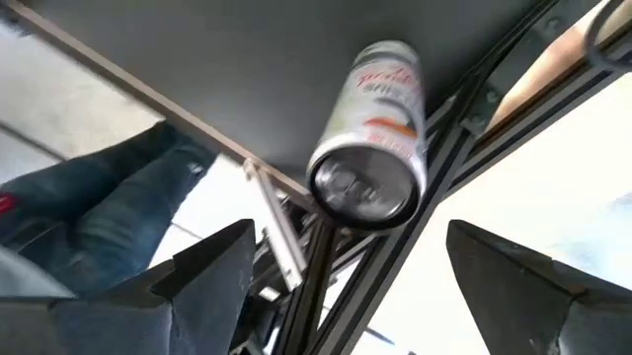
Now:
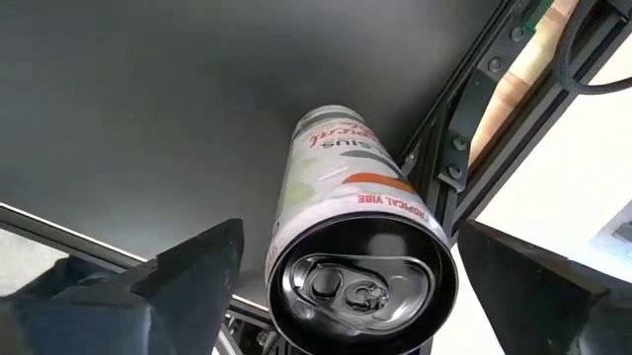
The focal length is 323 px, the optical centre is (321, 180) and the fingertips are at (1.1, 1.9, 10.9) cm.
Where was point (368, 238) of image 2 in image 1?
[372, 160]
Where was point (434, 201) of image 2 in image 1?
[451, 143]
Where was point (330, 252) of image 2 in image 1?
[348, 164]
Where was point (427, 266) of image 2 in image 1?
[404, 187]
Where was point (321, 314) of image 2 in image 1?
[336, 199]
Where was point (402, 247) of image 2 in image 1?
[392, 171]
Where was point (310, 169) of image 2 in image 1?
[350, 105]
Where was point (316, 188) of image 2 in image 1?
[347, 122]
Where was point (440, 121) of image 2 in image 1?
[484, 72]
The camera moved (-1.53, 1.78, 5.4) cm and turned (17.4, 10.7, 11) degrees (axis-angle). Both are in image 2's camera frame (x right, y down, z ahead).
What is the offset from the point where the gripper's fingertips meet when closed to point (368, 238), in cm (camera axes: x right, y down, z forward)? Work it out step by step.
Match in image 1: (372, 160)
Lens distortion: small
Corrected for the turn = (372, 160) rotated by (-17.4, -10.7, -11) degrees = (316, 255)
Shift in x = 316 − 368 = -52 px
Pixels from centre = 316 − 321 = -5 px
Depth = (focal length × move right − pixels from centre × move ahead) / shift = (323 × (-1.53) − (-5) × 5.4) / (-52) = (-494.19 − (-27)) / (-52) = -467.19 / (-52) = 9.0 cm
Right of the camera = (x − centre x) × depth / focal length = (368 − 321) × 9.0 / 323 = 1.3 cm
Down from the camera = (y − centre y) × depth / focal length = (238 − 180) × 9.0 / 323 = 1.6 cm
From the fingertips = (right, down, depth) − fingertips = (1.3, 1.6, 9.0) − (1.1, 1.9, 10.9) = (0.2, -0.3, -1.9) cm
Would closing now pinch that exact spot? yes
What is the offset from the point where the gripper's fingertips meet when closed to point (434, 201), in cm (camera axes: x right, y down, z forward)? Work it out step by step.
Match in image 1: (451, 143)
Lens distortion: small
Corrected for the turn = (451, 143) rotated by (-17.4, -10.7, -11) degrees = (386, 224)
Shift in x = 386 − 434 = -48 px
Pixels from centre = 386 − 321 = 65 px
Depth = (focal length × move right − pixels from centre × move ahead) / shift = (323 × (-1.53) − 65 × 5.4) / (-48) = (-494.19 − 351) / (-48) = -845.19 / (-48) = 17.6 cm
Right of the camera = (x − centre x) × depth / focal length = (434 − 321) × 17.6 / 323 = 6.2 cm
Down from the camera = (y − centre y) × depth / focal length = (201 − 180) × 17.6 / 323 = 1.1 cm
From the fingertips = (right, down, depth) − fingertips = (6.2, 1.1, 17.6) − (1.1, 1.9, 10.9) = (5.1, -0.8, 6.7) cm
Would closing now pinch that exact spot? no
